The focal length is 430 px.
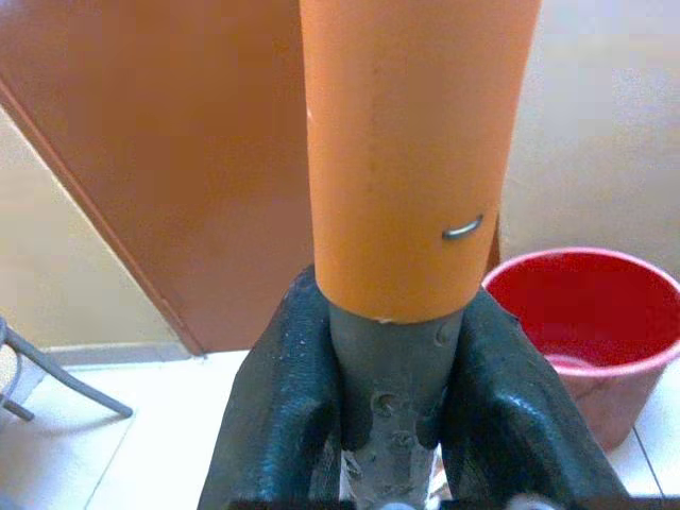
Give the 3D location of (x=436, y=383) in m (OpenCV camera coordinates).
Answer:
(0.014, 0.020, 0.066)

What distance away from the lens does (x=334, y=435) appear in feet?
0.207

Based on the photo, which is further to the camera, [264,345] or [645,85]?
[645,85]

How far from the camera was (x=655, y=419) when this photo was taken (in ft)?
2.597

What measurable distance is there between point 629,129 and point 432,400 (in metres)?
0.769

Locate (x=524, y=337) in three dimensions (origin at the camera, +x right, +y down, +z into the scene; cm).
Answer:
(2.8, 1.3, 6.8)

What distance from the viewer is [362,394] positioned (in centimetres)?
6.7

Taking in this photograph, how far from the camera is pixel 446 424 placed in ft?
0.238

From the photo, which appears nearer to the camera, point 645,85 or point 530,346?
point 530,346

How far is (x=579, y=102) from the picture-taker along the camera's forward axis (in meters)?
0.652

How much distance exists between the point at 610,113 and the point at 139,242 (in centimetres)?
93.2

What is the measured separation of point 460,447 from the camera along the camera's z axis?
0.218 ft

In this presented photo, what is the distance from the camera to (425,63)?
0.048 m

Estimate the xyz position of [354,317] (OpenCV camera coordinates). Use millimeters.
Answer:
(1, 8, 59)

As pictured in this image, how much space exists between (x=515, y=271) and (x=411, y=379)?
0.774 m

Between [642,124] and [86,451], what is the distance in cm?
134.4

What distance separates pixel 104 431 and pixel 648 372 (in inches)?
45.96

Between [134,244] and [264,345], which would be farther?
[134,244]

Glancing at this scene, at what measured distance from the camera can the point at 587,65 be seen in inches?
24.32

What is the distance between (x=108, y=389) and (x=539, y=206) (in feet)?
3.856

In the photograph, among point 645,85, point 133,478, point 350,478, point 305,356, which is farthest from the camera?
point 133,478

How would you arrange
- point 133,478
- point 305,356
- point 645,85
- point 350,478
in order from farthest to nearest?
point 133,478 → point 645,85 → point 350,478 → point 305,356

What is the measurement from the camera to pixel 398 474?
0.259 ft
